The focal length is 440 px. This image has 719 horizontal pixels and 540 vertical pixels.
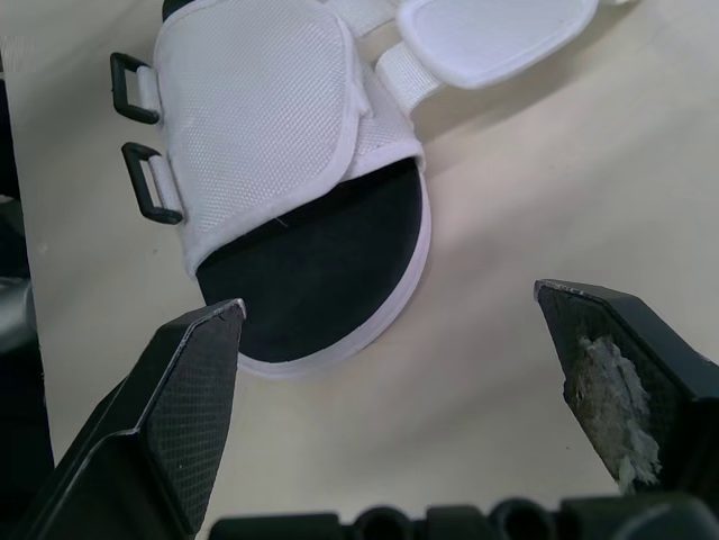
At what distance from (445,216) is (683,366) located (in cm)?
12.8

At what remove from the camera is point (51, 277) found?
22.7 centimetres

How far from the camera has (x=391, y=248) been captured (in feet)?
0.524

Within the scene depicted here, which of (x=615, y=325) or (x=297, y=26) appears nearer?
(x=615, y=325)

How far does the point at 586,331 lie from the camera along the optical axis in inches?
3.17

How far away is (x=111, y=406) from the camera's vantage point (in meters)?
0.062

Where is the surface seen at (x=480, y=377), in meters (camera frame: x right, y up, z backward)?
(0.041, -0.035, -0.152)

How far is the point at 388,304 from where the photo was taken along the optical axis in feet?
0.523

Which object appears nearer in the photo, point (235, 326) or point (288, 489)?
point (235, 326)

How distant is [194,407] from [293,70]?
0.126 metres

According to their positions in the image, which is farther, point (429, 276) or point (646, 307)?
point (429, 276)

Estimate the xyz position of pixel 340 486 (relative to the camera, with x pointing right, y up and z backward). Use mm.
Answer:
(-7, -71, -149)

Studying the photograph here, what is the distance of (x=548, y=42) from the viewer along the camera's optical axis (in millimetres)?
156

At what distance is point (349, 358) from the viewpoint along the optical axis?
0.544 feet

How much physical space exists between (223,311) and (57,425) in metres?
0.152

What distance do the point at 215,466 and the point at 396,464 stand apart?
8.3 centimetres

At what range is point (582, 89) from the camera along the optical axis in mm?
198

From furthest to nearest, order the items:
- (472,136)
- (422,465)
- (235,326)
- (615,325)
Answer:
1. (472,136)
2. (422,465)
3. (235,326)
4. (615,325)

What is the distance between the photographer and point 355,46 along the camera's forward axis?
0.517 ft

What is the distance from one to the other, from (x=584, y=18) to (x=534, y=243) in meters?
0.083

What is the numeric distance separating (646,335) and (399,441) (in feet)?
0.331

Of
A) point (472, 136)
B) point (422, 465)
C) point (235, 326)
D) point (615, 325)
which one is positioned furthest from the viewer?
point (472, 136)

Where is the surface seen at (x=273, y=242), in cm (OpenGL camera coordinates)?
(-3.2, 1.2, -16.2)
